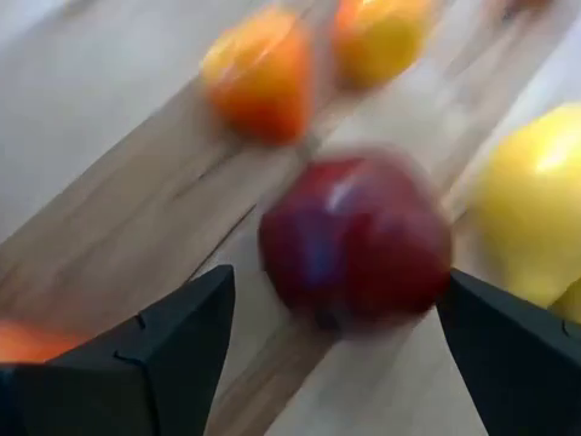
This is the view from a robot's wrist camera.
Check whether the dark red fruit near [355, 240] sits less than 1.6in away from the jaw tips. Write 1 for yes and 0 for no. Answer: 1
